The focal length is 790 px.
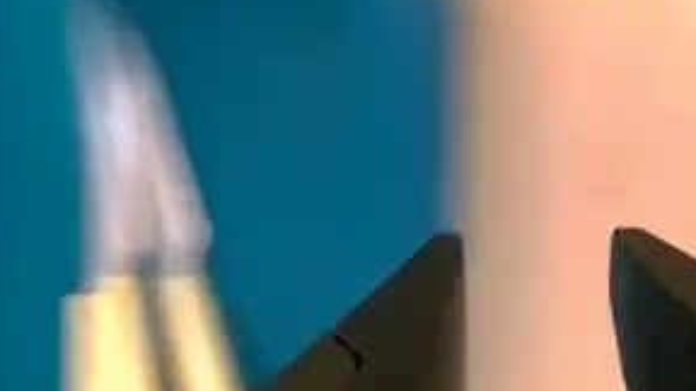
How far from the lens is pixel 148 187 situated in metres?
0.288

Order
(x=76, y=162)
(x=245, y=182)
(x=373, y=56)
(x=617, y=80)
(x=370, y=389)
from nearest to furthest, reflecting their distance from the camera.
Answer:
(x=370, y=389), (x=617, y=80), (x=373, y=56), (x=245, y=182), (x=76, y=162)

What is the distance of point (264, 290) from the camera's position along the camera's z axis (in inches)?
10.84

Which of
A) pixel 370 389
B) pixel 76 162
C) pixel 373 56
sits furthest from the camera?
pixel 76 162

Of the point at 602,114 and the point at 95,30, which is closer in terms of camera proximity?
the point at 602,114

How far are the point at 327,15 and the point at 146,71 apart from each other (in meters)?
0.075

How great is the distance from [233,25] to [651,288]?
203 millimetres

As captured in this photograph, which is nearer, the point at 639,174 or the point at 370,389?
the point at 370,389

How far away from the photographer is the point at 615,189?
0.691 ft

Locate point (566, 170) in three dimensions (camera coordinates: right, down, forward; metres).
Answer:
(0.062, -0.007, 0.217)

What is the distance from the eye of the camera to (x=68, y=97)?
29.9cm

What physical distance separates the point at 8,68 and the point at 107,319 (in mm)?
96

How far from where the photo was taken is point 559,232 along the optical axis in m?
0.221

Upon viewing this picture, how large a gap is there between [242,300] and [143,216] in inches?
1.87

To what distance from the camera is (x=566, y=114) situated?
0.214 metres

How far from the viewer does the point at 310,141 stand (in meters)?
0.256

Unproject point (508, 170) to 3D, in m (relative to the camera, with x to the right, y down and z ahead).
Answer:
(0.047, -0.007, 0.226)

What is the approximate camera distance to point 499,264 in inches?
9.14

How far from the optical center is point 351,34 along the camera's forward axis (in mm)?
242

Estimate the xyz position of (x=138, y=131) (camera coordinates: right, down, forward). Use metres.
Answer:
(-0.072, -0.023, 0.285)

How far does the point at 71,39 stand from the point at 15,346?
11.6 centimetres

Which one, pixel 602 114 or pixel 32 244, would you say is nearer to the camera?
pixel 602 114

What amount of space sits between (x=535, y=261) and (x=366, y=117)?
0.224 ft
